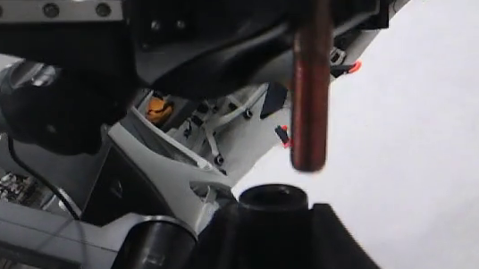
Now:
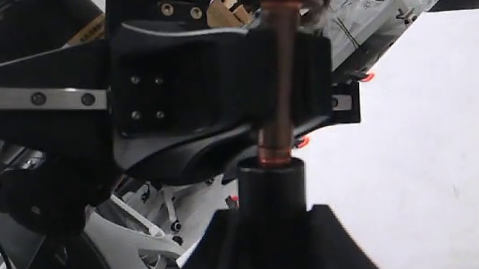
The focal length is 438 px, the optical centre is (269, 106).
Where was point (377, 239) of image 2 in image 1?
[443, 161]
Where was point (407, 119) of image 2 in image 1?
[473, 33]
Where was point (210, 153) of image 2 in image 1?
moved
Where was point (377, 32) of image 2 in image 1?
out of view
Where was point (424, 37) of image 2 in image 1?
out of view
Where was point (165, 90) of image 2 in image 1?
moved
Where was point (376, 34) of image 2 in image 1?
out of view
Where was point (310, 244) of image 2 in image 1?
on the gripper
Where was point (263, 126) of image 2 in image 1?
moved
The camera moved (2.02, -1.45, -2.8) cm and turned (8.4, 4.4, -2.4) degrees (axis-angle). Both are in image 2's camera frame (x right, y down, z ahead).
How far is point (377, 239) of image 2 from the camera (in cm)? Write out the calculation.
In image 1: (443, 161)
Lens distortion: small
With the camera's turn undone = (443, 161) rotated by (-8.4, -4.4, 2.4) degrees = (406, 232)
Shift in x = 406 - 377 = 29 px
Pixels from centre = 406 - 269 = 137 px
Depth = (focal length × move right - pixels from centre × move ahead) / shift = (438 × 2.02 - 137 × (-2.8)) / 29 = (884.76 - (-383.6)) / 29 = 1268.36 / 29 = 43.7 cm
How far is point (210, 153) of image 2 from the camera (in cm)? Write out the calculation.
In image 1: it moved, so can't triangulate
Depth ≈ 15.7 cm
